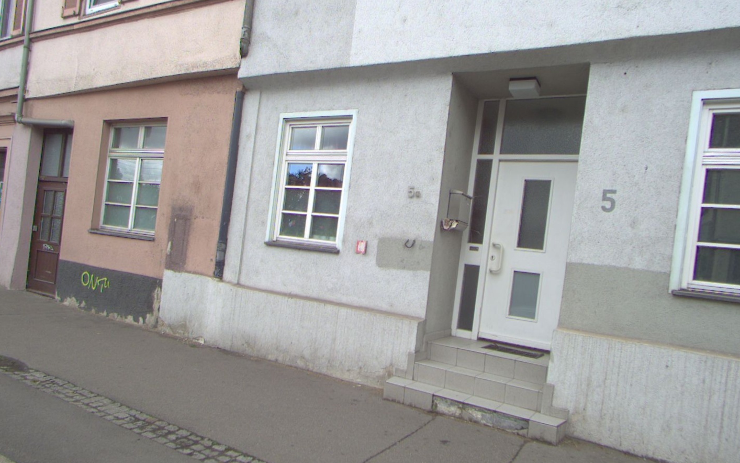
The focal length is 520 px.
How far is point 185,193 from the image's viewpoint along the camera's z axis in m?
7.54

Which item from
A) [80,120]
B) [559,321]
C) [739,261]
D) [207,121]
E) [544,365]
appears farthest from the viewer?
[80,120]

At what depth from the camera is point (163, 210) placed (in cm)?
772

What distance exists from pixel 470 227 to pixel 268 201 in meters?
2.66

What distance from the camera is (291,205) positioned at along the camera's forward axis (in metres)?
7.07

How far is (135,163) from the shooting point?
833 centimetres

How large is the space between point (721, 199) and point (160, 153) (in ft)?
23.8

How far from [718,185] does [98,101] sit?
28.9 feet

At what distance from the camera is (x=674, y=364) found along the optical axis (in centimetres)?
436

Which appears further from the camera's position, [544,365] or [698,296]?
[544,365]

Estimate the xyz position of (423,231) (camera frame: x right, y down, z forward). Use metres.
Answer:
(0.58, 0.01, 5.76)

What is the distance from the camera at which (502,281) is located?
623 centimetres

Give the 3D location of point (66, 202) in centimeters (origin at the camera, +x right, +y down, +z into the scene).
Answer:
(-531, -48, 883)

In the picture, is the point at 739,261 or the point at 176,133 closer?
the point at 739,261

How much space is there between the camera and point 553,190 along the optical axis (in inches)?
238

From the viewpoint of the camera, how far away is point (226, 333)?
268 inches

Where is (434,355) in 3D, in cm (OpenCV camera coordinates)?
(70, 132, 565)

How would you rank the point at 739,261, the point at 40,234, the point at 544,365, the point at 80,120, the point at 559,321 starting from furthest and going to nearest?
the point at 40,234, the point at 80,120, the point at 559,321, the point at 544,365, the point at 739,261

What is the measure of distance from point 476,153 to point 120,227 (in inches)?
230

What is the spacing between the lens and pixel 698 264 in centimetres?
459

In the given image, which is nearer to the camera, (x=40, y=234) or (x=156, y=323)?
(x=156, y=323)

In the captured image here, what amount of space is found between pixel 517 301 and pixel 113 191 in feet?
22.3

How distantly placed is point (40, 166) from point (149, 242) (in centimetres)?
380
